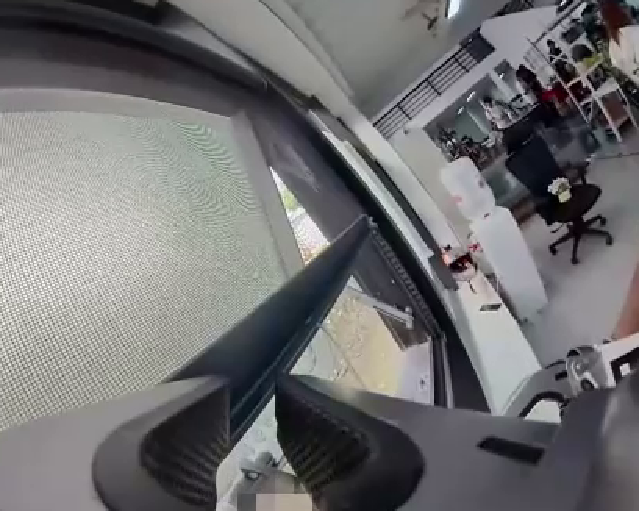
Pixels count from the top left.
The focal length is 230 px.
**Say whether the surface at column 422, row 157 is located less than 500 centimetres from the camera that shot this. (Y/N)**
Y

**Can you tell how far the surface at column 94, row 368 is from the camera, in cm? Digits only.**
17.8

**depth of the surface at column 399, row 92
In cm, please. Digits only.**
407.3

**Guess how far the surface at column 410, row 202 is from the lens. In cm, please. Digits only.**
298.7

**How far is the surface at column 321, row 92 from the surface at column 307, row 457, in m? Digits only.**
2.696

